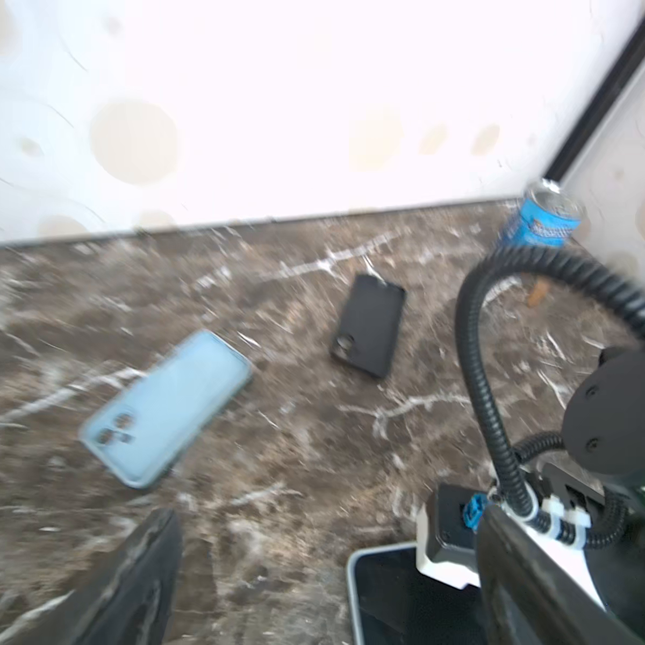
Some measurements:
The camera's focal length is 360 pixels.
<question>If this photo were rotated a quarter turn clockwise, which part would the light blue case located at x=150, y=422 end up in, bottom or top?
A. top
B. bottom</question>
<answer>A</answer>
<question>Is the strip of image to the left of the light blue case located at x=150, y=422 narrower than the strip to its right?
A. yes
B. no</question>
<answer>A</answer>
